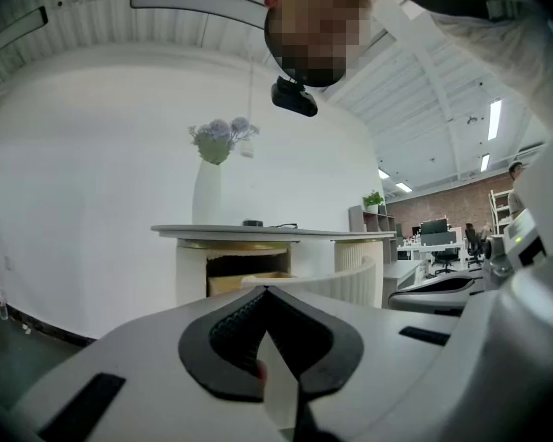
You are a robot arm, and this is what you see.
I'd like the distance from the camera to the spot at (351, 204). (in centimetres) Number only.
144.9
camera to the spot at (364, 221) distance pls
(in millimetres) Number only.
1489
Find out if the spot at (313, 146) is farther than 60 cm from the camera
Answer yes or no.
Yes
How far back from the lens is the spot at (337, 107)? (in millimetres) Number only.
1708
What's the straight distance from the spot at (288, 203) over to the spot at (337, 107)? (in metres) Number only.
1.763
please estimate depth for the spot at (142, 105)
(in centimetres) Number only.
61.5
